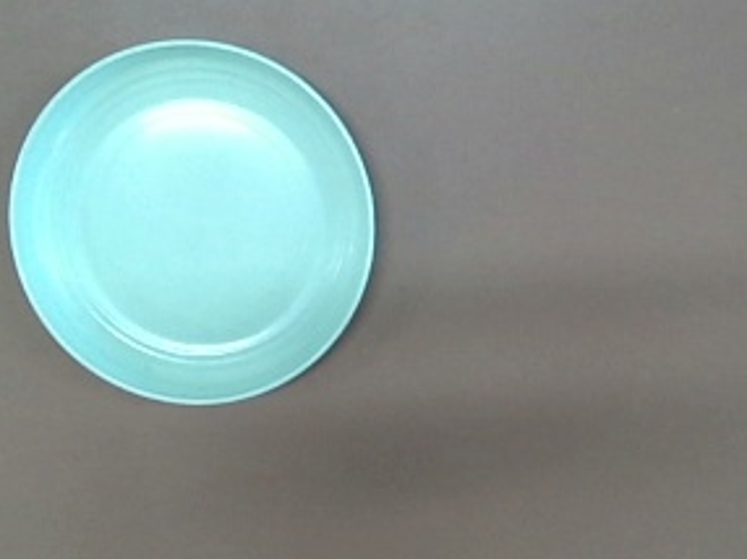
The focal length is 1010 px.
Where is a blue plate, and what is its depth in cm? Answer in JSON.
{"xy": [191, 205], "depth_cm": 56.4}
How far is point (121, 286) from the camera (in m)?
0.572
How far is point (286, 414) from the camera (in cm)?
58.9
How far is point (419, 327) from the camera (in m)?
0.577
